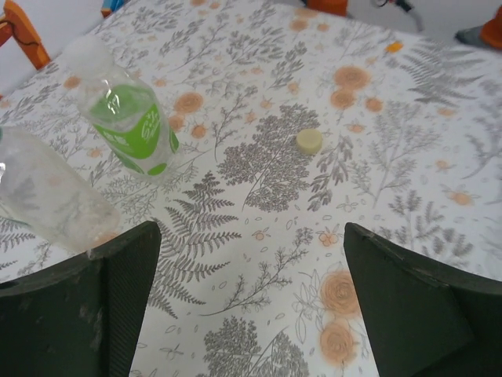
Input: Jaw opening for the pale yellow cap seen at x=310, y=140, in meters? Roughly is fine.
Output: 0.03 m
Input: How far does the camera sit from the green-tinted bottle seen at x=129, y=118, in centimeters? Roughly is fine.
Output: 27 cm
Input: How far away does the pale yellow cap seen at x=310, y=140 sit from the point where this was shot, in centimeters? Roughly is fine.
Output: 35 cm
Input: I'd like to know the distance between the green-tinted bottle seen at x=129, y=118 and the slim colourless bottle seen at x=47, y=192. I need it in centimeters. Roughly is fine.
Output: 9 cm
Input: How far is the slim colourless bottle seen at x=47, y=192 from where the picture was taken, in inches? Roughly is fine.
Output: 10 in
